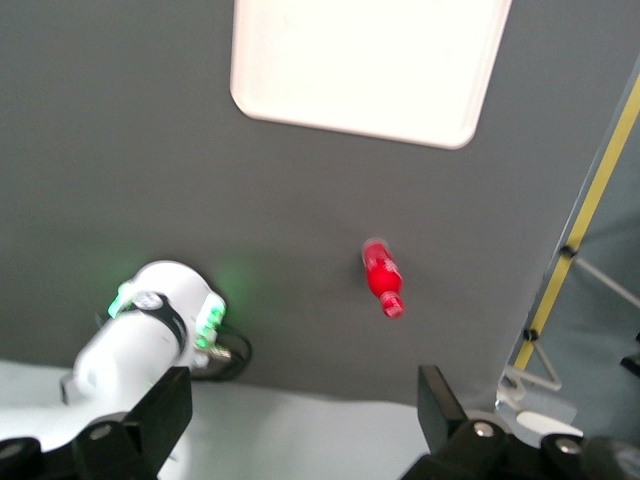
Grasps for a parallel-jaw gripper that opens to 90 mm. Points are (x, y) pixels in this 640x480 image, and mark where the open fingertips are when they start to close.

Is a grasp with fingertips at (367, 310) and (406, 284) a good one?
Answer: Yes

